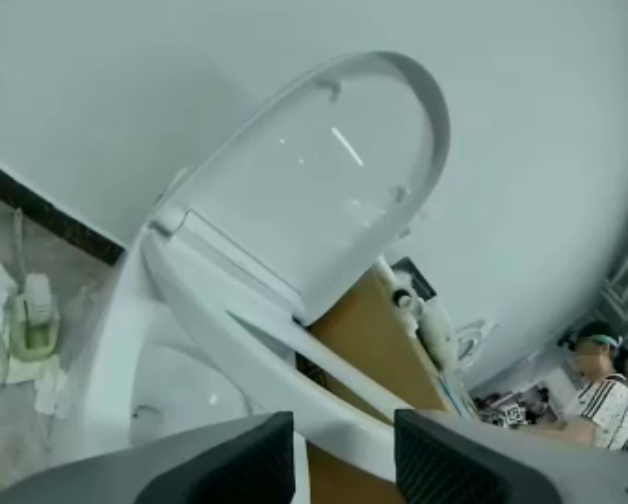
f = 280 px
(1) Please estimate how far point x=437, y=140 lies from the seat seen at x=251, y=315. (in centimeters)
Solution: 52.5 centimeters
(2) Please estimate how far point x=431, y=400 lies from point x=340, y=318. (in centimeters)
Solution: 27.1 centimeters
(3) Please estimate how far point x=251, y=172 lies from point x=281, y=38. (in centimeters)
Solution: 35.7 centimeters
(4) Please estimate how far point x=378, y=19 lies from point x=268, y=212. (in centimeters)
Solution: 54.0 centimeters
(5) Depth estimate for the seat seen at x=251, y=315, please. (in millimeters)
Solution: 505 millimeters
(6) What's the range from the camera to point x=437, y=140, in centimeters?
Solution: 55.6 centimeters
